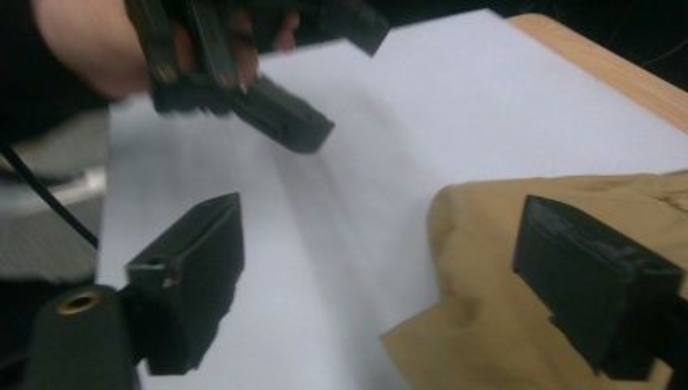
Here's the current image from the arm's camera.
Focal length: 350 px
- For this image, determine the depth of point [281, 38]. I need it in centimetres. Number only.
= 21.6
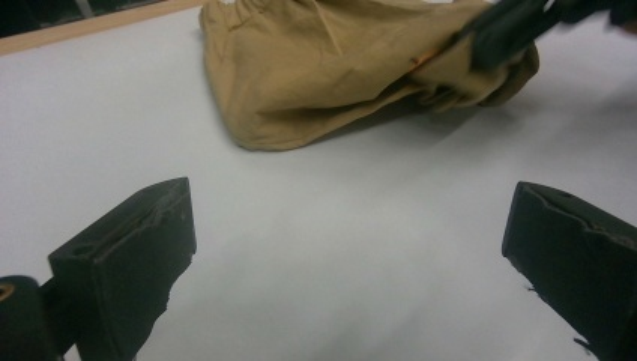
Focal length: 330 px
- For this image, determine the depth of point [247, 41]. I need it in centimetres. Number only.
= 29.7
